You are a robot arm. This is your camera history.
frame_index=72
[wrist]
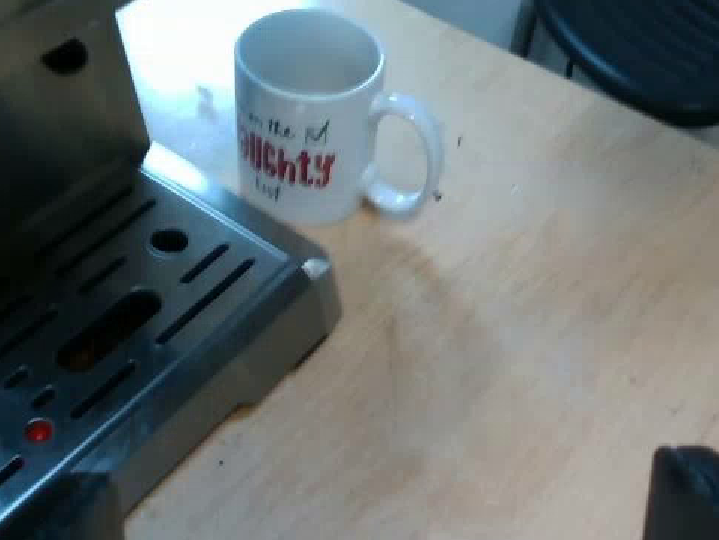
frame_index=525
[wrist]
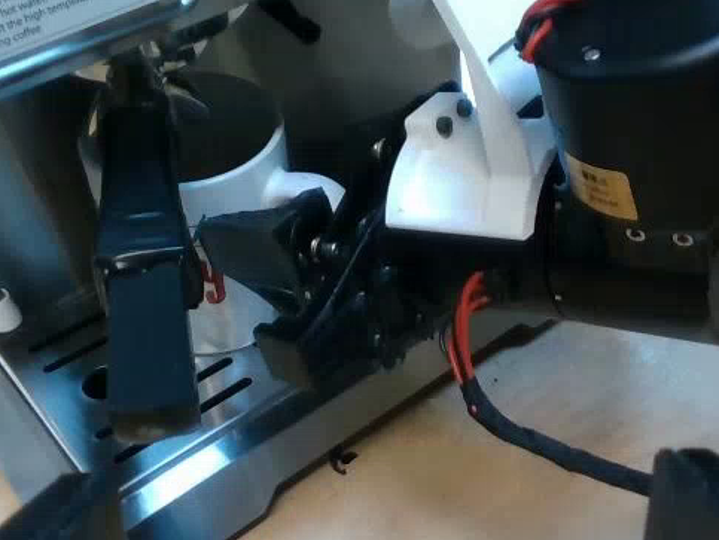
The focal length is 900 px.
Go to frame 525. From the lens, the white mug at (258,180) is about 13 inches away.
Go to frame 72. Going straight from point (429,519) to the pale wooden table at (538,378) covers 4 inches.
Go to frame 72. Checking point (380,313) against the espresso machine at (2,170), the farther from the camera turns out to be point (380,313).
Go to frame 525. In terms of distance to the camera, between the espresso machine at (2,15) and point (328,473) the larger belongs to point (328,473).
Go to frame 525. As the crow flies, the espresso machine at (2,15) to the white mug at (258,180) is 5 inches.
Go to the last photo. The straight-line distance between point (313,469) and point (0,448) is 5 inches.
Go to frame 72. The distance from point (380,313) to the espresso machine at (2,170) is 8 inches.
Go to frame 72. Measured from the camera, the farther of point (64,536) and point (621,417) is point (621,417).
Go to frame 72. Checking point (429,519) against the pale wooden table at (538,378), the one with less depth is point (429,519).
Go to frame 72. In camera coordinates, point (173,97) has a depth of 24 inches.
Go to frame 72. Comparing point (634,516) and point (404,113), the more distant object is point (404,113).
